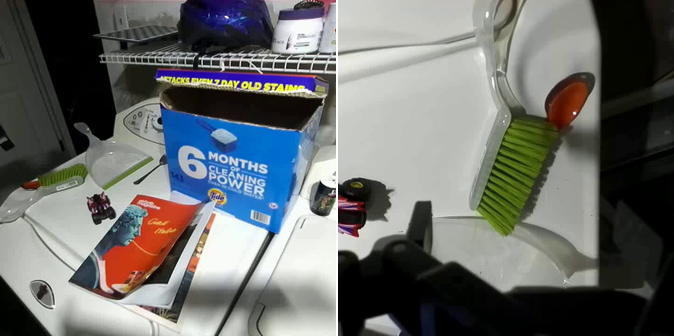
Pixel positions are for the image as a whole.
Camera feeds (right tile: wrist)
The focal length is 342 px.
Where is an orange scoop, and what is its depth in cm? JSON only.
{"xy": [569, 103], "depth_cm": 37.0}
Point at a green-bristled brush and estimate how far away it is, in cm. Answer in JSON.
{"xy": [517, 172], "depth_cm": 36.0}
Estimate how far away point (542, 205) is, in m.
0.441
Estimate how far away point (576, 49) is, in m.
0.354
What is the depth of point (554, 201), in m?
0.442
